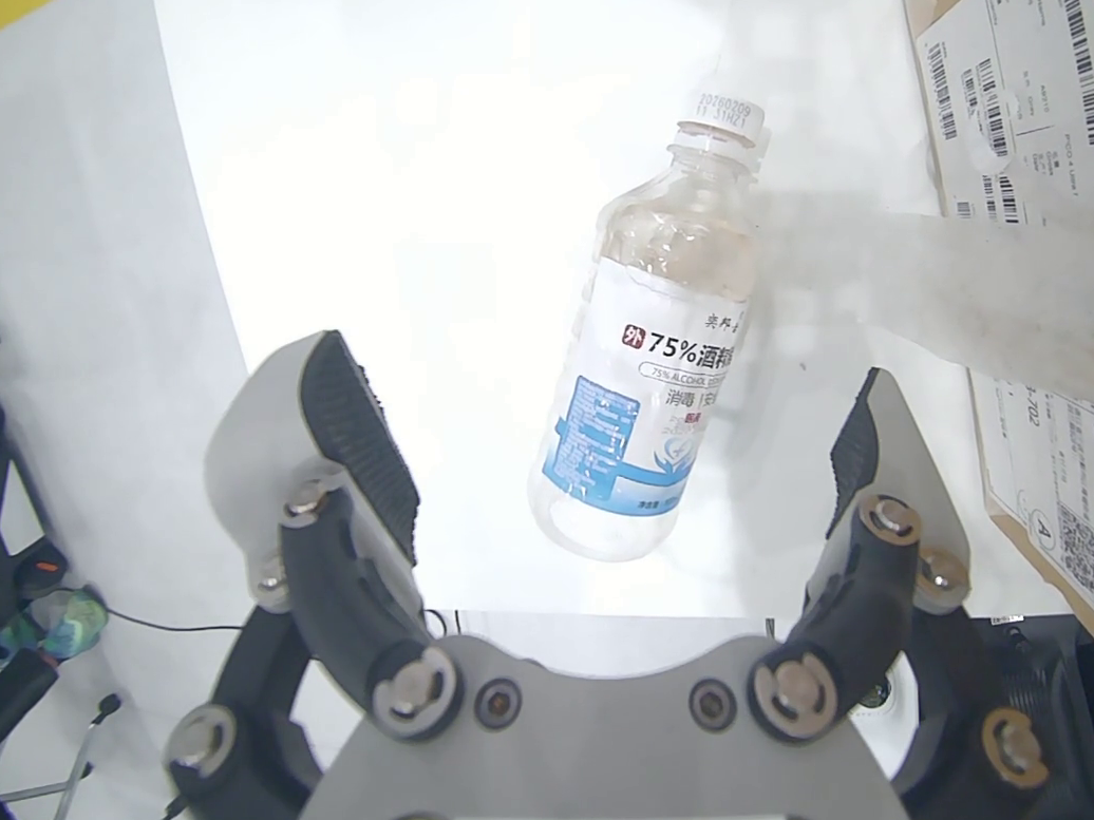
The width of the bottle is 5.7 cm.
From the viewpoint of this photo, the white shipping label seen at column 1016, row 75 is 13.0 cm away.
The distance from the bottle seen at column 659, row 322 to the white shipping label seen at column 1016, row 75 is 12.1 cm.
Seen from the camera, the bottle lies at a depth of 17.0 cm.
